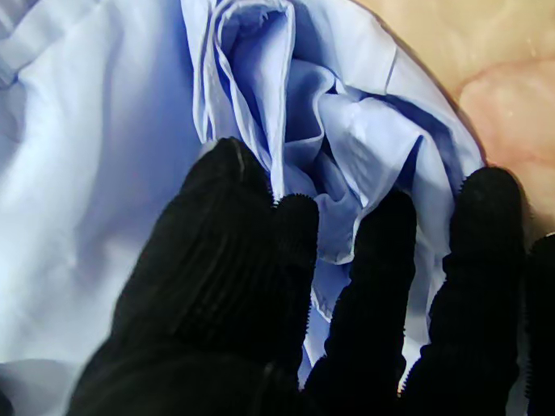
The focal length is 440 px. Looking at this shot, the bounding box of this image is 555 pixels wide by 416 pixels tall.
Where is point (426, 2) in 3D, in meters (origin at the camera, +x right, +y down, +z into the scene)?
(0.042, -0.057, 0.120)

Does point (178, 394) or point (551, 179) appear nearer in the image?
point (178, 394)

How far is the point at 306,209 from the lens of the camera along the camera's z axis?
12.7 centimetres

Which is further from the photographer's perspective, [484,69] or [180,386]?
[484,69]

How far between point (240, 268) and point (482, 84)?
0.289ft

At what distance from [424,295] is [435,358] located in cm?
4.2

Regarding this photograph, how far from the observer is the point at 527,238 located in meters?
0.124

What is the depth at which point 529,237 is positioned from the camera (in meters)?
0.123

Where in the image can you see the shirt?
(27, 146)

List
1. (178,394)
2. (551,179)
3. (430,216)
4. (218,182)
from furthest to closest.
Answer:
(430,216), (551,179), (218,182), (178,394)

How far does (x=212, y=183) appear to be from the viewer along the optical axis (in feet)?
0.249

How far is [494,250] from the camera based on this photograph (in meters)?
0.109

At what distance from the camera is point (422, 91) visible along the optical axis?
4.88 inches

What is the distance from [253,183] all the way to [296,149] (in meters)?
0.073

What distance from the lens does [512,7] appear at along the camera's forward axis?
3.85 inches

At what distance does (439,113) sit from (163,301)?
0.312ft

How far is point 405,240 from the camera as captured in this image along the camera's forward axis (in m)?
0.136

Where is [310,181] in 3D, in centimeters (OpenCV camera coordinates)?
(1.2, -1.0, 15.7)
